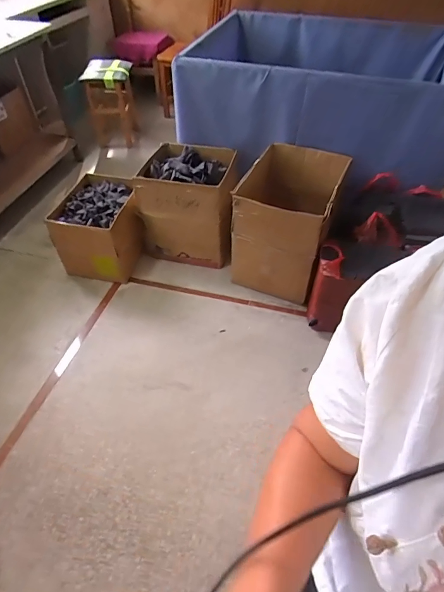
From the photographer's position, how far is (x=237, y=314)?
166.6 centimetres

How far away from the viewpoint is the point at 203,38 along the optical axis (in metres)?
1.683

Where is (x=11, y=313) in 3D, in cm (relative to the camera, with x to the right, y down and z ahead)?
(-96.3, 8.0, 168.9)

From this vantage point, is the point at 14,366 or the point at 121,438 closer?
the point at 121,438

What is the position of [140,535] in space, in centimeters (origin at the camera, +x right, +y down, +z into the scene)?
(-24.4, 71.2, 109.7)

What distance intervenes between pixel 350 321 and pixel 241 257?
4.562 ft

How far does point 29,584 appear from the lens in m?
1.013

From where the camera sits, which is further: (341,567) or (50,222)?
(50,222)

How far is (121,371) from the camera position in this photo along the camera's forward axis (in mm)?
1457

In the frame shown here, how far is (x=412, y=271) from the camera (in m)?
0.234

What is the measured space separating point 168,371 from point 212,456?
370 millimetres

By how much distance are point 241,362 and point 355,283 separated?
0.537 m

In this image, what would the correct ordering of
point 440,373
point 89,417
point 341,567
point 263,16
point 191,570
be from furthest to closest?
point 263,16
point 89,417
point 191,570
point 341,567
point 440,373

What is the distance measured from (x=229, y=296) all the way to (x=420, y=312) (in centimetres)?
153.2

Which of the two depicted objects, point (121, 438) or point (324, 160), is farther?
point (324, 160)

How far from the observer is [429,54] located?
2026 millimetres

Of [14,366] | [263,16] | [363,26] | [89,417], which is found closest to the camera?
[89,417]

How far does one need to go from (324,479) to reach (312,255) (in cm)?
126.7

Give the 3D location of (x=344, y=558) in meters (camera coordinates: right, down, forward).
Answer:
(0.132, 0.282, 0.397)

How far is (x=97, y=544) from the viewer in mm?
1081

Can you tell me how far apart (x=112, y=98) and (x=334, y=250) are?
6.368 feet

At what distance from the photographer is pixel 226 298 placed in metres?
1.737

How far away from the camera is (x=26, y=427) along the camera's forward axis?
52.72 inches
